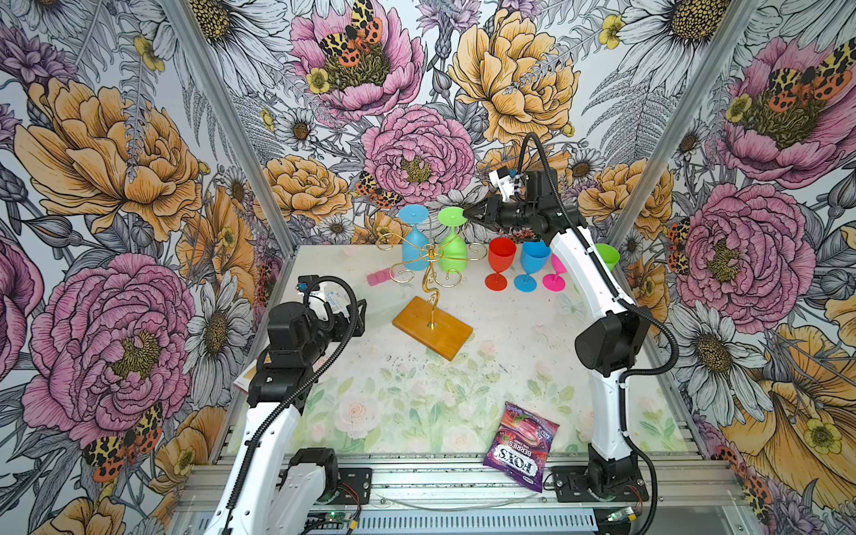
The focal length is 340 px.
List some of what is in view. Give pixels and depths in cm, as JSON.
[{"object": "purple Fox's candy bag", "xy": [519, 449], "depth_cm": 78.6}]
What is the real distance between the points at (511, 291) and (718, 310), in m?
0.533
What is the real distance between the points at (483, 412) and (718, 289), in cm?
64.5
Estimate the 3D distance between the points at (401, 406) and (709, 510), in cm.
74.7
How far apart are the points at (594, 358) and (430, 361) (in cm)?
47.6
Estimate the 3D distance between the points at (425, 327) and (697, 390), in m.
0.742
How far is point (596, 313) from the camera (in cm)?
57.8
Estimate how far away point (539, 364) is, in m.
0.953
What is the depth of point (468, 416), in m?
0.858
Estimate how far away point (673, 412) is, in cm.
88.9
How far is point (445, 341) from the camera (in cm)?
98.0
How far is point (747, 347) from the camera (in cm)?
74.5
